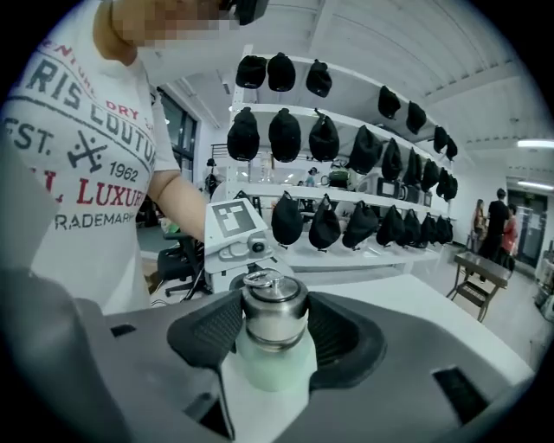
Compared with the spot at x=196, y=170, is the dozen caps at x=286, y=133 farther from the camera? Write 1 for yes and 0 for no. 0
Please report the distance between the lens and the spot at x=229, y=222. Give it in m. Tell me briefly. 0.17 meters from the camera.
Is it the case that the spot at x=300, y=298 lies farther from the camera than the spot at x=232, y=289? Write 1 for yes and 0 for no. 0
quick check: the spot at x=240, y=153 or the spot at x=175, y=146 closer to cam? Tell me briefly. Going with the spot at x=240, y=153.
